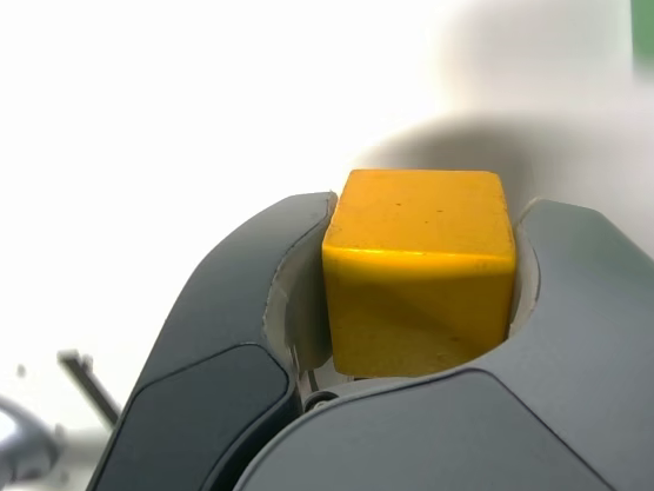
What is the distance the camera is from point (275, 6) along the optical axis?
187 mm

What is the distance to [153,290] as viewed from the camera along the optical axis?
11.08 inches

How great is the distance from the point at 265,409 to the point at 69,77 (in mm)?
219

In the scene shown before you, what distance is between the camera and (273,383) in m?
0.068

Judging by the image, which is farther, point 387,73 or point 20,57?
point 20,57

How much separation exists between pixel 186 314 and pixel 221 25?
0.157 m

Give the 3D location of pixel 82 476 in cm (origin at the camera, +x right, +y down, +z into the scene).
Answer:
(-21.6, 20.4, 41.0)

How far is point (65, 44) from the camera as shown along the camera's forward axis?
0.696 ft

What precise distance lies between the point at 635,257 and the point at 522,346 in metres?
0.031

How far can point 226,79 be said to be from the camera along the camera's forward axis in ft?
0.678

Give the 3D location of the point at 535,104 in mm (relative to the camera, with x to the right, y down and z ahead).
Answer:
(87, -59, 187)

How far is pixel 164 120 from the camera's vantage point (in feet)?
0.731

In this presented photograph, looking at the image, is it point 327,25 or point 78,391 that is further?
point 78,391

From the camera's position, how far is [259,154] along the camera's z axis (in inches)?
8.77

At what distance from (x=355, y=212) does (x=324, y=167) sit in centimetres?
12.1

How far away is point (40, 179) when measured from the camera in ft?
0.834

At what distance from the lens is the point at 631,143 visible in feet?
0.617

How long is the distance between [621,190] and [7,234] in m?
0.334

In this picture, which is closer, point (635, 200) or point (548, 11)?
point (548, 11)

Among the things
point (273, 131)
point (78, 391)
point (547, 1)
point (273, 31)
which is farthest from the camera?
point (78, 391)

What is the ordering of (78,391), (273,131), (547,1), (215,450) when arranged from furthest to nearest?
(78,391)
(273,131)
(547,1)
(215,450)

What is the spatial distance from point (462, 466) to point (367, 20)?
0.176 meters

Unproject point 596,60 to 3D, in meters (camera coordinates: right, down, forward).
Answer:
(0.106, -0.072, 0.175)
